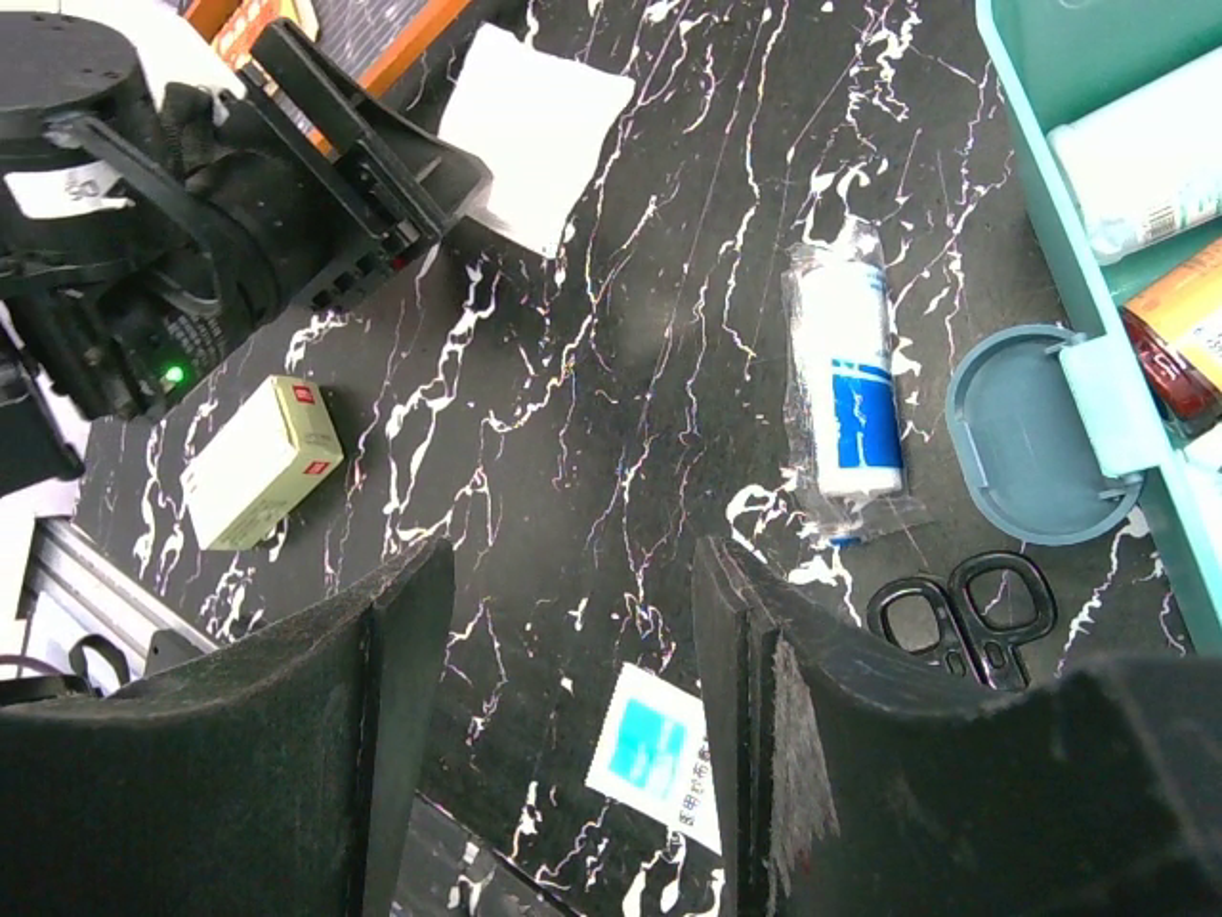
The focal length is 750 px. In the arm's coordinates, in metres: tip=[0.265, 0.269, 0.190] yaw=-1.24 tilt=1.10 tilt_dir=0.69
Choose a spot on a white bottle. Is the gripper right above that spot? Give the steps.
White bottle: at (1138, 161)
Where the gripper would land: (831, 547)
Gap right in the image ≈ 0.105 m
Gap up in the image ≈ 0.108 m
Image right, in the arm's axes = (cos(yaw), sin(yaw)) = (cos(-1.24), sin(-1.24)) = (0.325, -0.946)
Image up, in the arm's axes = (-sin(yaw), cos(yaw)) = (0.946, 0.325)
Move = gap right · image right + gap up · image up = 0.105 · (0.325, -0.946) + 0.108 · (0.946, 0.325) = (0.136, -0.064) m
Target = tip + move = (0.265, 0.269) + (0.136, -0.064) = (0.401, 0.205) m
Length of the move = √(0.136² + (-0.064)²) = 0.150 m
Lined up (within 0.02 m)? 0.150 ≥ 0.02, so no
